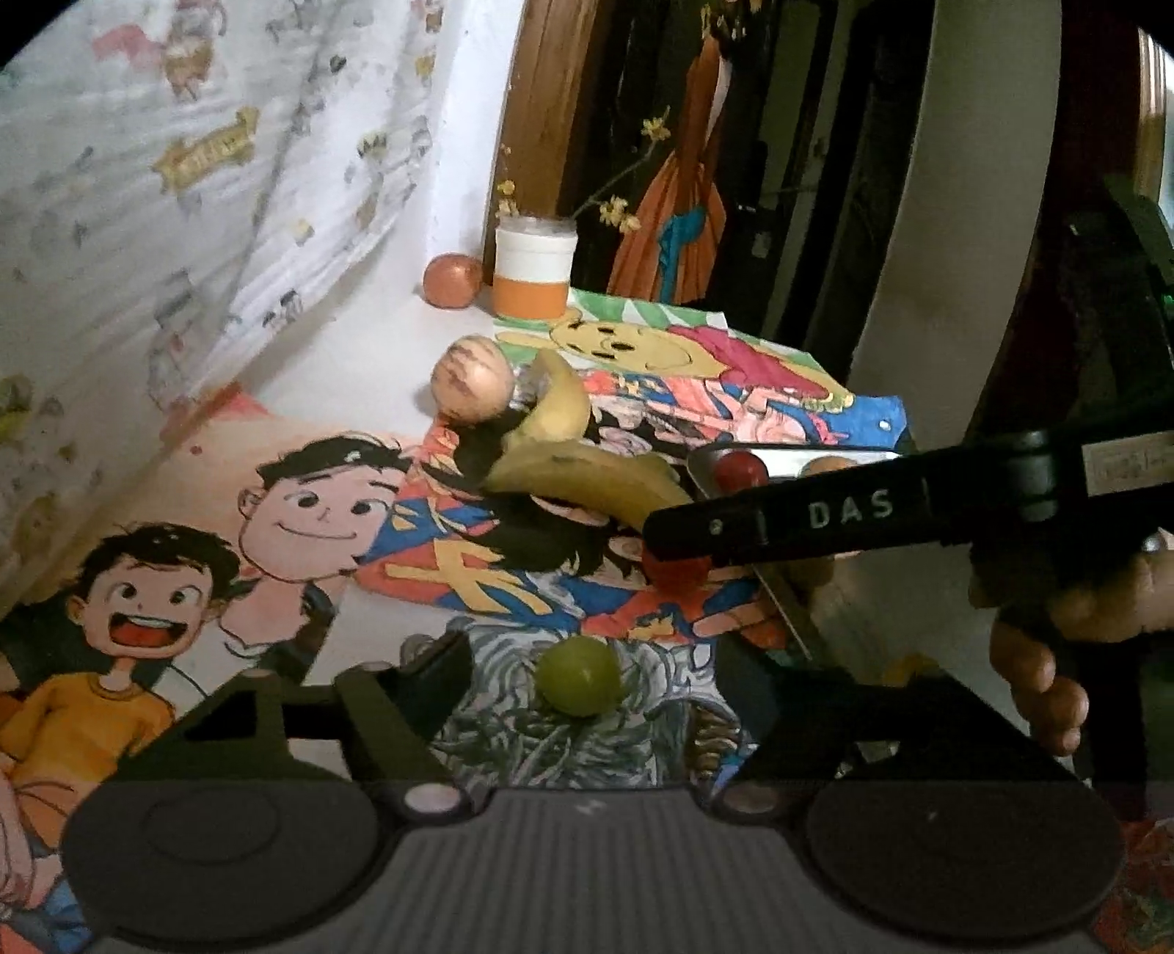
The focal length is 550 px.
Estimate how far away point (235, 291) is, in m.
0.23
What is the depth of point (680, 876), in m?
0.04
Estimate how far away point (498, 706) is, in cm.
16.5
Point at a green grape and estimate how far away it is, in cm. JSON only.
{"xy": [578, 674], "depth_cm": 16.4}
